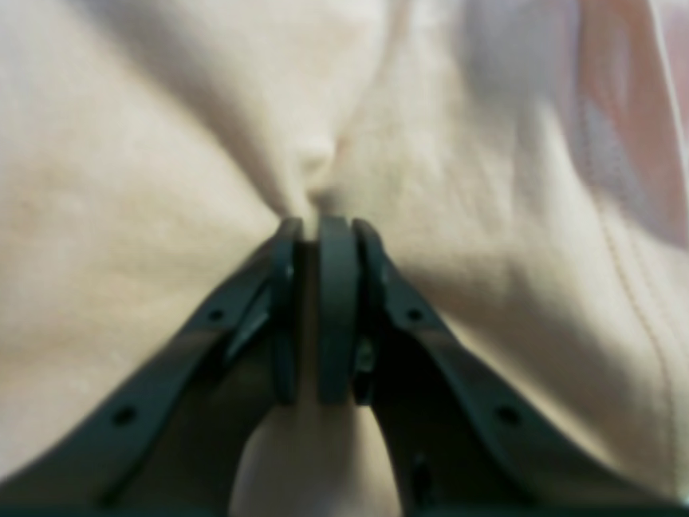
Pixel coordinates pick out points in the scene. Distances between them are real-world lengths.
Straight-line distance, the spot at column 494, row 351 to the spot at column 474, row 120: 66 mm.
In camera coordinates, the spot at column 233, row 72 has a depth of 111 mm.
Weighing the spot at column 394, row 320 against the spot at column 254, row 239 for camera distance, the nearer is the spot at column 394, row 320.
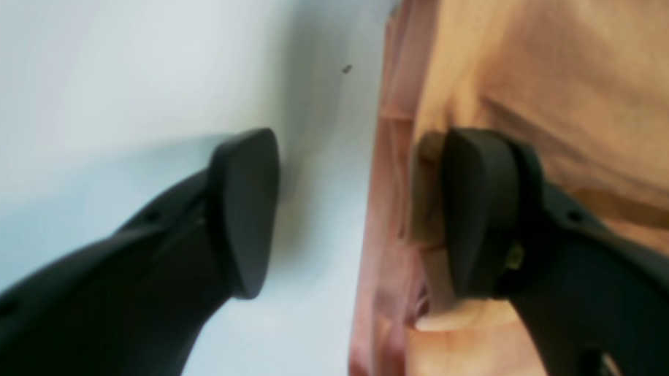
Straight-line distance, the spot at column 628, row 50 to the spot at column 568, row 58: 24 mm.
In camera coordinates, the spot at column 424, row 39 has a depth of 99 mm.
